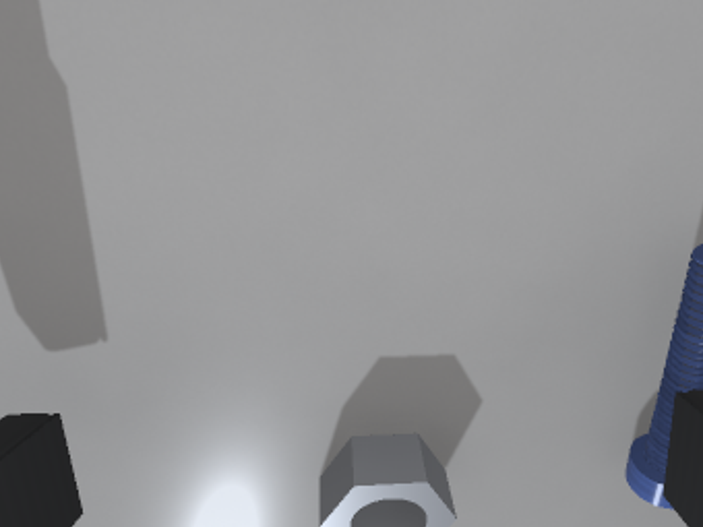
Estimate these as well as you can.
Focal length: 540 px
> 10 in: is point x=522, y=468 farther than that from the camera?
a) Yes b) No
b
> Give me the range from the camera to point x=197, y=451.
a) 9 in b) 5 in
b
> i need the depth for the nut seen at x=381, y=478
a) 1 in b) 4 in c) 2 in
b
> depth from camera for the bolt seen at x=693, y=352
a) 4 in b) 7 in
a
> Check whether point x=335, y=75 lies at a greater depth than point x=240, y=408.
a) No b) Yes
a
> Under 2 in from the camera, point x=660, y=277?
a) Yes b) No
b
